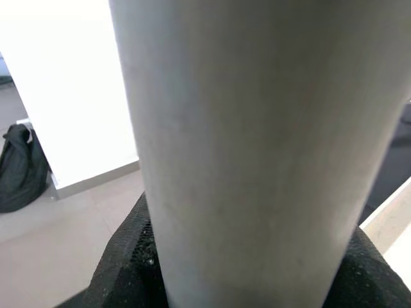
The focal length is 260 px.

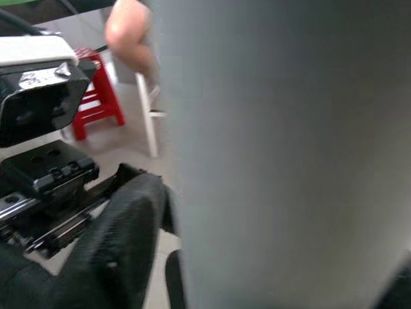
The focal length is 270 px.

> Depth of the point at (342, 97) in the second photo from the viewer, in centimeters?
around 4.5 cm
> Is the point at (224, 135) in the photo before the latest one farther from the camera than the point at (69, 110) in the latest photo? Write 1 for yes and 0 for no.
0
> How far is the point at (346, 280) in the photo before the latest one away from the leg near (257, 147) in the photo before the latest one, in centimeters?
around 4.5 cm
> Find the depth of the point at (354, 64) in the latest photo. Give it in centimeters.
around 4.3 cm
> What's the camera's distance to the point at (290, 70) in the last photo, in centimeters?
around 4.4 cm
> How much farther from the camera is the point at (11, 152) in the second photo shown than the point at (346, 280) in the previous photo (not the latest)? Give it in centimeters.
7.3 cm
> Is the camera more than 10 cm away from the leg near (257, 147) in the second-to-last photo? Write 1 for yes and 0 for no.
0
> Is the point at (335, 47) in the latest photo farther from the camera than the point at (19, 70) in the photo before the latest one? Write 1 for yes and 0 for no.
0
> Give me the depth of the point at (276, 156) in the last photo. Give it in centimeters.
around 5.0 cm
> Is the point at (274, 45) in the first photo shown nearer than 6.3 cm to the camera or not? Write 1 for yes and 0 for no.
1
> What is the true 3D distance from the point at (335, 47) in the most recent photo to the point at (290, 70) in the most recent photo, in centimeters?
around 0.7 cm
